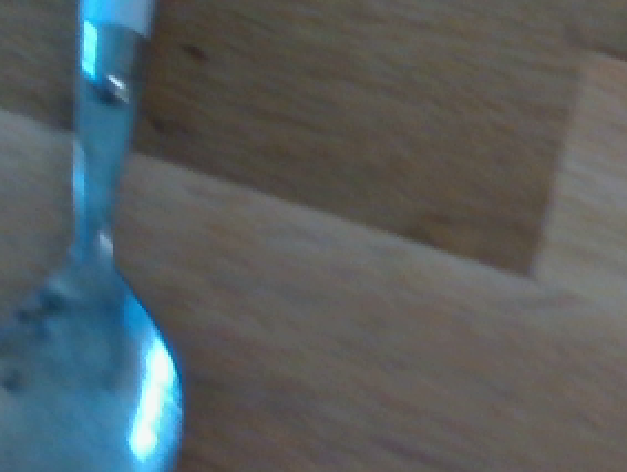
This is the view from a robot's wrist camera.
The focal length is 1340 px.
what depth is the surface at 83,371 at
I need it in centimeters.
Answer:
26.6 centimeters
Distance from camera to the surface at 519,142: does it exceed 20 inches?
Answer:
No
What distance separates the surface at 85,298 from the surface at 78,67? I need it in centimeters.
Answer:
5.1 centimeters
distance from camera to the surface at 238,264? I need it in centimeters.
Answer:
28.1 centimeters
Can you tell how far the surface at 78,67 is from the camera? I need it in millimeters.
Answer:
288 millimeters
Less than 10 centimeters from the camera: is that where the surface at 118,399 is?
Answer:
No
